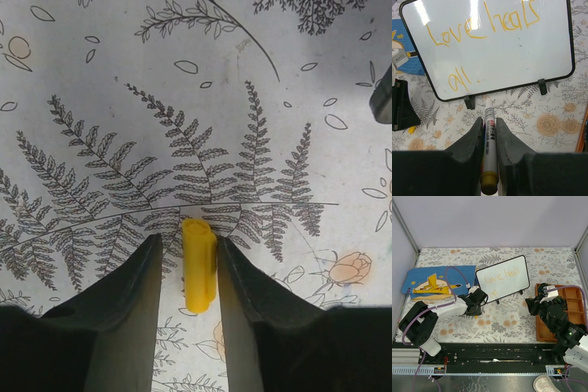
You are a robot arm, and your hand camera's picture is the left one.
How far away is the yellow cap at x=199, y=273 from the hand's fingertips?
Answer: approx. 0.5 in
